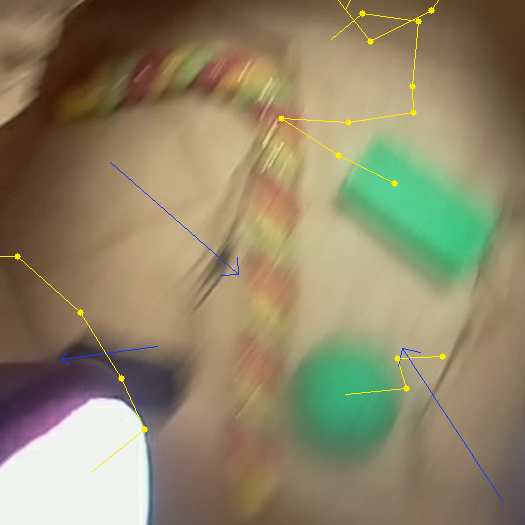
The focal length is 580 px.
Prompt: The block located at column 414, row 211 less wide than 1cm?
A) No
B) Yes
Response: A

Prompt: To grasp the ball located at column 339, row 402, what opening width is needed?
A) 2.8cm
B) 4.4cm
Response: B

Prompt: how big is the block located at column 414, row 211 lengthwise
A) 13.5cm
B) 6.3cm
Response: B

